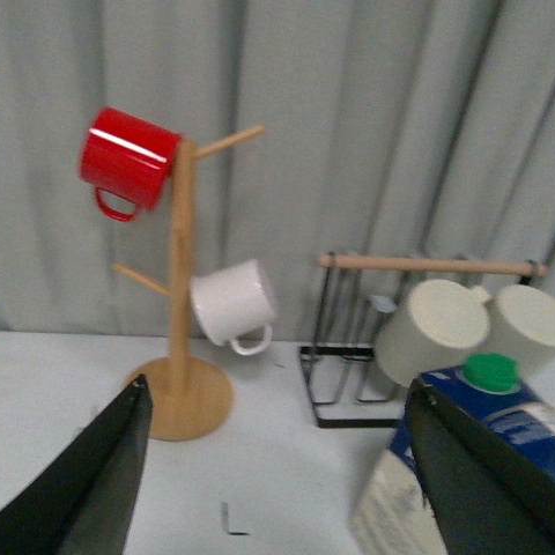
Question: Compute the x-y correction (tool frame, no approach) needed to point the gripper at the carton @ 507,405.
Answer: Right by 15.2 cm, down by 12.3 cm.

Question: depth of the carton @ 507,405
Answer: Around 26.4 cm.

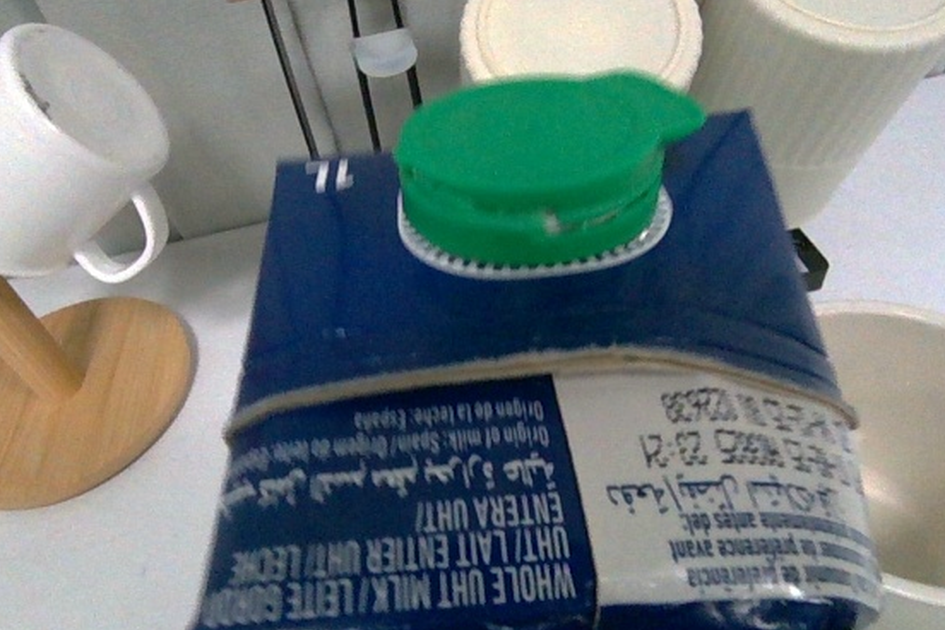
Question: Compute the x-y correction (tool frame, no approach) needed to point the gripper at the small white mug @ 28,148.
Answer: Left by 13.9 cm, up by 0.5 cm.

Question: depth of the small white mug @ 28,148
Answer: Around 21.9 cm.

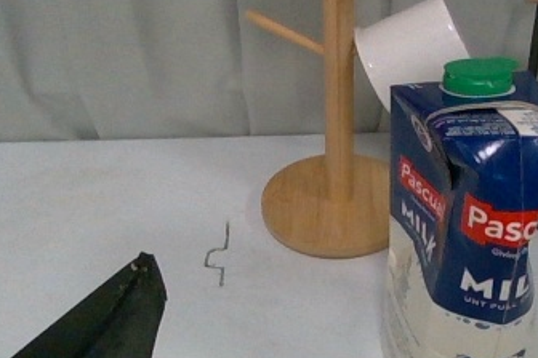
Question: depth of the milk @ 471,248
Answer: Around 25.5 cm.

